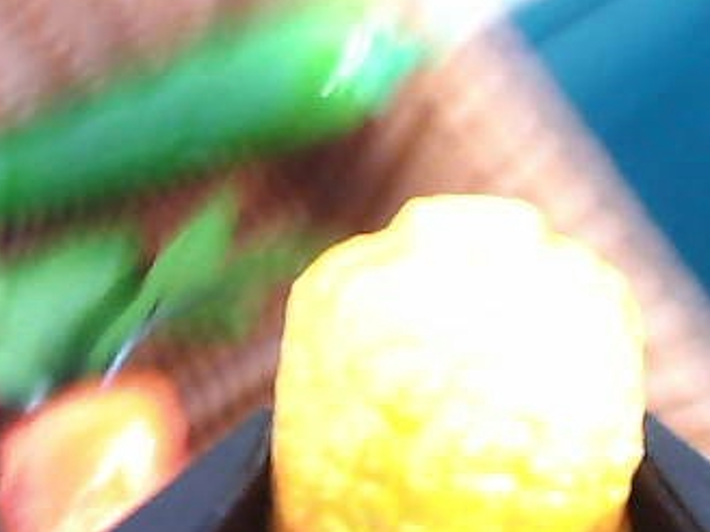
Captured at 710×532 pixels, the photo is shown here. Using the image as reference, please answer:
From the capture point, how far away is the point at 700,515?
0.299ft

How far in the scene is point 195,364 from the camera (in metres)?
0.274

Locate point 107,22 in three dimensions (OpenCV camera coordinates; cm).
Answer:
(-6.9, -6.8, 28.0)

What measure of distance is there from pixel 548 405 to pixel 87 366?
0.558ft

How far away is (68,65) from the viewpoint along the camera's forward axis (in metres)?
0.282

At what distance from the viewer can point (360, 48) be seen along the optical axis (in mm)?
237

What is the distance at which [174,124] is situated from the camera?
0.818 ft

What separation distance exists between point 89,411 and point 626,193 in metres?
0.166

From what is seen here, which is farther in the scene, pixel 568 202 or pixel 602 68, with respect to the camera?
pixel 602 68

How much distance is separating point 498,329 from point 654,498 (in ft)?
0.081

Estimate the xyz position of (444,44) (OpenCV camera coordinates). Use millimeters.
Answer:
(22, -56, 242)

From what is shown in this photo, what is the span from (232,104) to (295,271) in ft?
0.169

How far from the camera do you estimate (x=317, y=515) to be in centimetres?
9.8

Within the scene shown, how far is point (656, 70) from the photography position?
30.8cm

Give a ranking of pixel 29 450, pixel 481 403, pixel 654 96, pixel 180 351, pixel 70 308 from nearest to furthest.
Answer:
pixel 481 403, pixel 29 450, pixel 70 308, pixel 180 351, pixel 654 96

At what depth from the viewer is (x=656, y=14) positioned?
314mm

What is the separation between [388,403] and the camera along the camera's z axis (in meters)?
0.092

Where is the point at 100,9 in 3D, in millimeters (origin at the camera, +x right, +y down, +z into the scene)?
(-70, -71, 277)

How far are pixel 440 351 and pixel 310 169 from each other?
0.192 meters

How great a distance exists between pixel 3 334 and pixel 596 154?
175mm

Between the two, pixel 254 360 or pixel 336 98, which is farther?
pixel 254 360

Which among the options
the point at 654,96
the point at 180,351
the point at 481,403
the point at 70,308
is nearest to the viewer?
the point at 481,403

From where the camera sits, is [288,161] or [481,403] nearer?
[481,403]
